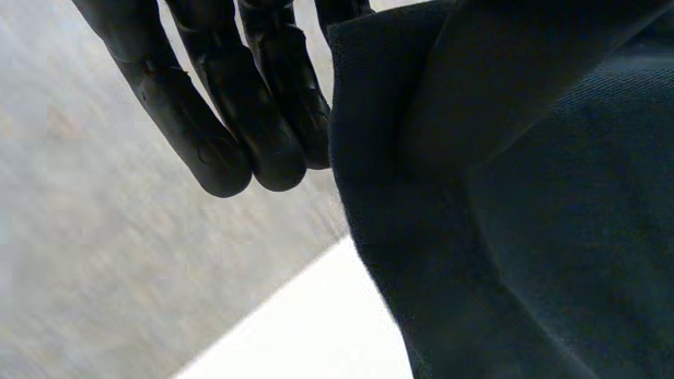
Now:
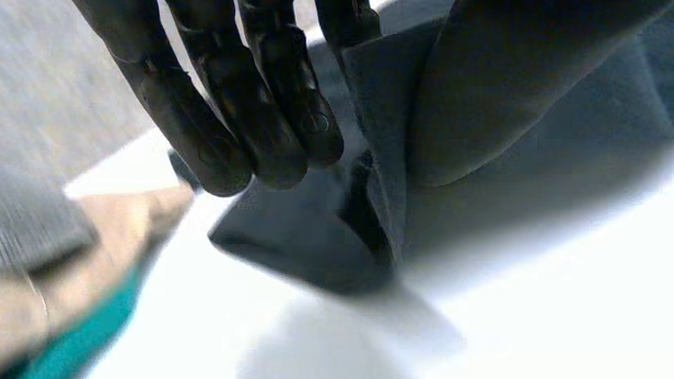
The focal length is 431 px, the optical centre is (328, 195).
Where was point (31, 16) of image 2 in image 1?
[181, 236]
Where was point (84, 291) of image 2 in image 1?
out of view
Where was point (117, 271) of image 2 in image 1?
out of view
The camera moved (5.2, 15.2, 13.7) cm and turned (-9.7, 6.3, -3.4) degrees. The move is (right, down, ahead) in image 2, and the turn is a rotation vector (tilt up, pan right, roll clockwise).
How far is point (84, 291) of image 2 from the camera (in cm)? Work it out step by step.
Match in image 1: out of view, so can't triangulate
Depth ≈ 25.2 cm
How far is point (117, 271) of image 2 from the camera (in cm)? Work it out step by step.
Match in image 1: out of view, so can't triangulate
Depth ≈ 27.2 cm
